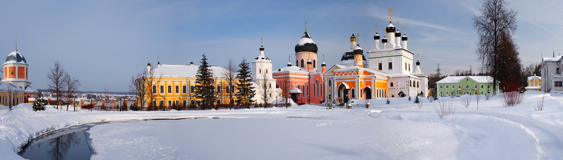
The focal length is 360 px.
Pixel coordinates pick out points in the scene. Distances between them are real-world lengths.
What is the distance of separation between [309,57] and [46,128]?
34317 millimetres

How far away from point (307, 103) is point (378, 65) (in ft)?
32.6

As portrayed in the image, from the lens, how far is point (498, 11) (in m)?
20.3

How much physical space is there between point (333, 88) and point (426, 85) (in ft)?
50.1

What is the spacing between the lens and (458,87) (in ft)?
177

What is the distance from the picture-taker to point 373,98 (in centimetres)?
3520

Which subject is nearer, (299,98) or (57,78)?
(57,78)

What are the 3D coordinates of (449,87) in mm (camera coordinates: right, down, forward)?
(25446, 1147, 54555)

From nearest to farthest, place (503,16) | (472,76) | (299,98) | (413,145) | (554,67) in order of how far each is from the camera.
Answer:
(413,145)
(503,16)
(554,67)
(299,98)
(472,76)

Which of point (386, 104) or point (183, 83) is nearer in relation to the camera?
point (386, 104)

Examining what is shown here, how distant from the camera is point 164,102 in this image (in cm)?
3202

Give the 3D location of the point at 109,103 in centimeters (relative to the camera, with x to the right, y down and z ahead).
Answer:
(-1481, 202, 3034)

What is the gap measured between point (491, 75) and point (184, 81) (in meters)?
24.3

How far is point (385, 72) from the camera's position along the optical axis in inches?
1658

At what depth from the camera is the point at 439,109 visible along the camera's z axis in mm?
17524

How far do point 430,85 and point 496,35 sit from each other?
55580 millimetres

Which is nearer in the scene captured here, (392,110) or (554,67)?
(392,110)

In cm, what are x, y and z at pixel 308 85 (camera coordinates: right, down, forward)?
(313, 69, 4157)

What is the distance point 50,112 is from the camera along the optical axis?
18473 millimetres

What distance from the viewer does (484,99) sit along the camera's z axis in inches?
829

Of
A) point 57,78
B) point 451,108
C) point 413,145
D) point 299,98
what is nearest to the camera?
point 413,145

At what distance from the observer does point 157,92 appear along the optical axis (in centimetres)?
3186

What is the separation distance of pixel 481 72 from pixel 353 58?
78.7 feet
